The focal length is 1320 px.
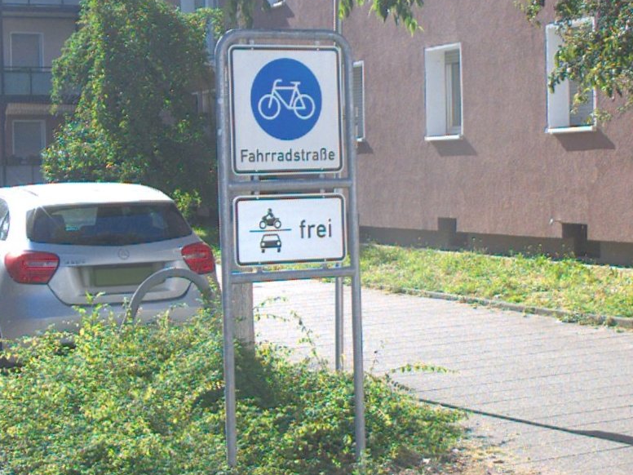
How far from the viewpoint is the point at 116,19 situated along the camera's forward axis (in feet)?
84.3

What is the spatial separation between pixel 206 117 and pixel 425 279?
1221 cm

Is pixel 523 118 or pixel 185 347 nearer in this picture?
pixel 185 347

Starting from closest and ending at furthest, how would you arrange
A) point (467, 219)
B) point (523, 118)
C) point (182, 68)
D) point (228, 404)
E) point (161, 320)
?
point (228, 404) < point (161, 320) < point (523, 118) < point (467, 219) < point (182, 68)

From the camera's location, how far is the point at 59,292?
936 cm

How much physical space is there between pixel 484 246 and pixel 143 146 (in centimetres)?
830

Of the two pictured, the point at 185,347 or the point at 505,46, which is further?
the point at 505,46

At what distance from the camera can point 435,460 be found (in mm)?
6992

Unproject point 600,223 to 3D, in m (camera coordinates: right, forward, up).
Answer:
(3.72, 17.48, 0.18)

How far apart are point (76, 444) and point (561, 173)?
1267 centimetres

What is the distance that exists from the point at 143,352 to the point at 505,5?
42.8 feet

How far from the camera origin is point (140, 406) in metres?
6.83

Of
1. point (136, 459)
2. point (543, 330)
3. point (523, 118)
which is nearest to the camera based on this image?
point (136, 459)

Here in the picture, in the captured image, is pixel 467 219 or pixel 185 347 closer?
pixel 185 347

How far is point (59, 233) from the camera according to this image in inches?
373

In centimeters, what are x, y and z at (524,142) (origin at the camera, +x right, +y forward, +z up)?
(297, 1900, 130)

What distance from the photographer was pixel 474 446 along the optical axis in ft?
24.0

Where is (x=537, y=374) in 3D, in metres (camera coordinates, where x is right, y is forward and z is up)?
(1.58, 9.59, -0.93)

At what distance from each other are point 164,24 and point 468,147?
26.4 ft

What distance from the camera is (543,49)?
18.4 metres

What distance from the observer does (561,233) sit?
1831 centimetres

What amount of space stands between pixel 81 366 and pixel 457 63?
1452cm

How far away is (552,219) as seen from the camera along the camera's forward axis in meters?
18.4
